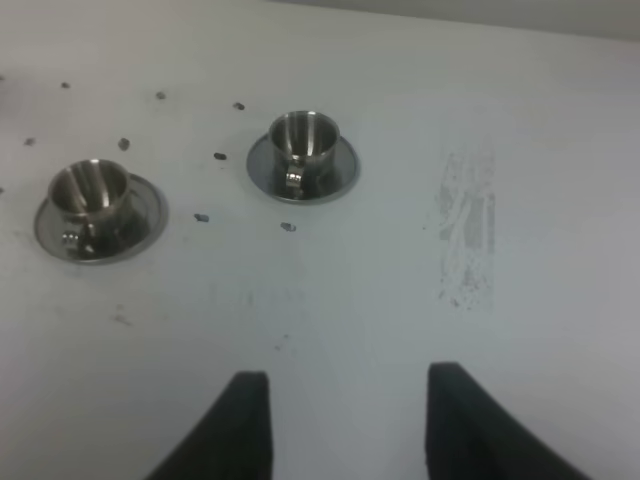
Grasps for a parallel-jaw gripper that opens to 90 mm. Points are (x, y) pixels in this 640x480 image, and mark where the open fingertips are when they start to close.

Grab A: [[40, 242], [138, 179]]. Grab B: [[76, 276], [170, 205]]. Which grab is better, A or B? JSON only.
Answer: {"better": "A", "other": "slips"}

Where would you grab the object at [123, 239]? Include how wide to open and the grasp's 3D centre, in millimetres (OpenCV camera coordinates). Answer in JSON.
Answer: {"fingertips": [[39, 231], [154, 203]], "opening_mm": 85, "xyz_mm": [-169, -21, 465]}

